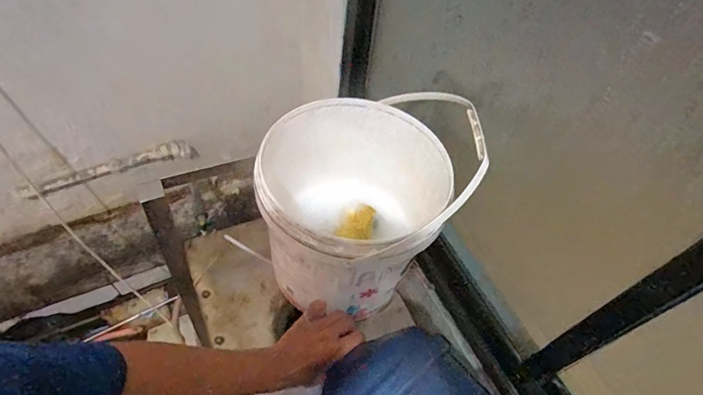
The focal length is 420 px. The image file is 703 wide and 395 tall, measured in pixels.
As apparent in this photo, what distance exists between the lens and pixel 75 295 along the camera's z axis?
137.3 cm

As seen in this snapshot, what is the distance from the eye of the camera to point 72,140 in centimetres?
102.7

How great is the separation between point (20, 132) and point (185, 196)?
434mm

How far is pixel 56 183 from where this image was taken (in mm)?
1060

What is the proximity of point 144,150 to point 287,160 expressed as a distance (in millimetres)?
524

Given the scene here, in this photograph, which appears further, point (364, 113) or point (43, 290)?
point (43, 290)

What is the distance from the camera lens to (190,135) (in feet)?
3.838

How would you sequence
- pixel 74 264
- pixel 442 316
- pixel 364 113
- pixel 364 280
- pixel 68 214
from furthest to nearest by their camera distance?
1. pixel 74 264
2. pixel 68 214
3. pixel 442 316
4. pixel 364 113
5. pixel 364 280

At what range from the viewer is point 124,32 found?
88.5cm

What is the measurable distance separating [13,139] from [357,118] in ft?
2.638

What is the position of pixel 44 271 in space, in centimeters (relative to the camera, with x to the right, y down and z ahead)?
(-90.8, 21.9, 124.4)

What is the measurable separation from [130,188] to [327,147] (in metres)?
0.694

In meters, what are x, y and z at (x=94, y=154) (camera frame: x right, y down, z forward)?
(-0.656, -0.110, 1.076)

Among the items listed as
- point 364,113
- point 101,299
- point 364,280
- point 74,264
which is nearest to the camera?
point 364,280

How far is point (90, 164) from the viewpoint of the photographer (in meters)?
1.089

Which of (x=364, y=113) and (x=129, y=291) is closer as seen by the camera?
(x=364, y=113)

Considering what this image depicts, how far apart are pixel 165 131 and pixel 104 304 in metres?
0.738

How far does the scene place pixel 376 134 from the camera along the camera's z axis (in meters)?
0.792

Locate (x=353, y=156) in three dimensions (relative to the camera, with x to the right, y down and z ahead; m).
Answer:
(0.005, -0.080, 0.822)

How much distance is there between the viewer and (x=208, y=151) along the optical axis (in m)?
1.235

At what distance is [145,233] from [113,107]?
0.466m

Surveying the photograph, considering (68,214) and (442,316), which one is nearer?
(442,316)

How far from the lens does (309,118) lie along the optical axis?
0.763m
